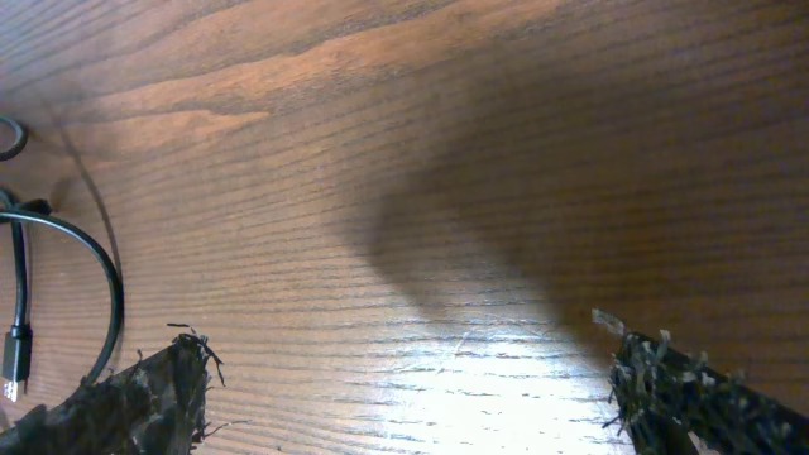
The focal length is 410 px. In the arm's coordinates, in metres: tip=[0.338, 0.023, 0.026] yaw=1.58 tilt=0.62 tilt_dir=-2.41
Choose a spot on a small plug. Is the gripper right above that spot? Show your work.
Small plug: at (20, 335)
Spot straight below the gripper: (450, 340)
Offset right in the image ≈ -0.262 m
Offset up in the image ≈ -0.026 m
Image right, in the arm's axes = (cos(yaw), sin(yaw)) = (cos(1.58), sin(1.58)) = (-0.009, 1.000)
Image up, in the arm's axes = (-sin(yaw), cos(yaw)) = (-1.000, -0.009)
Move = offset right * image right + offset up * image up = -0.262 * (-0.009, 1.000) + (-0.026) * (-1.000, -0.009) = (0.028, -0.262) m
Target = tip + move = (0.338, 0.023) + (0.028, -0.262) = (0.366, -0.239) m
Distance to move = sqrt(0.028^2 + (-0.262)^2) = 0.263 m
Lined up (within 0.02 m)? 0.263 >= 0.02, so no
